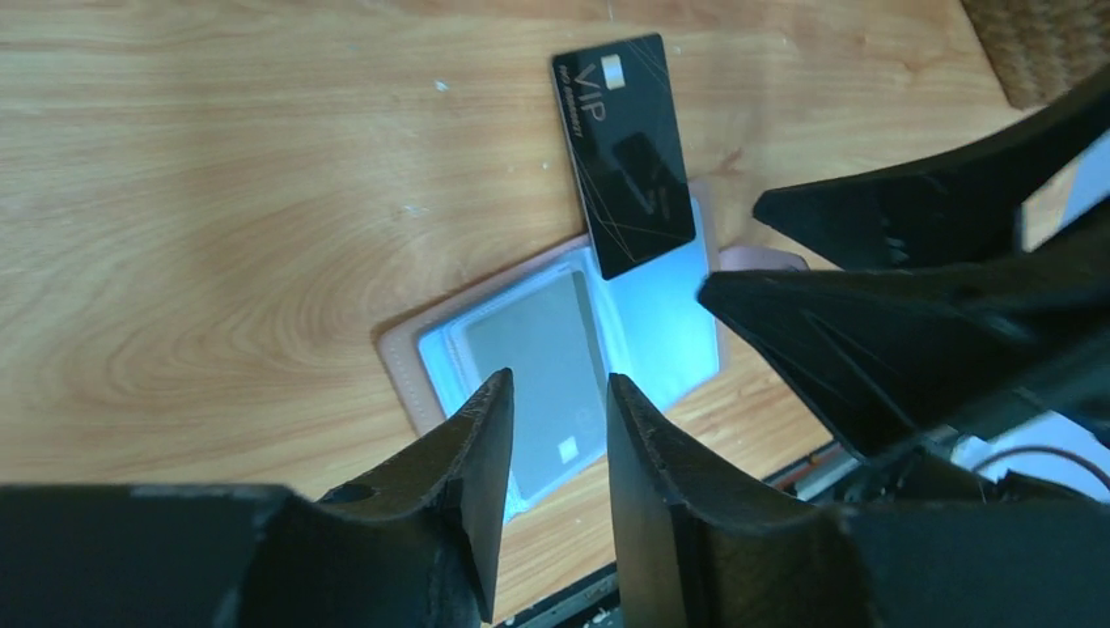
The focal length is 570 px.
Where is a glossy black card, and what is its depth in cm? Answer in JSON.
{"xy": [610, 77], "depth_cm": 21.1}
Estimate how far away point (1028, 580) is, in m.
0.031
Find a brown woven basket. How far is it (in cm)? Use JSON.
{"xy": [1042, 35], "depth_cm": 33.3}
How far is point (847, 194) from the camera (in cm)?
21.9
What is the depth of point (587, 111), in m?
0.208
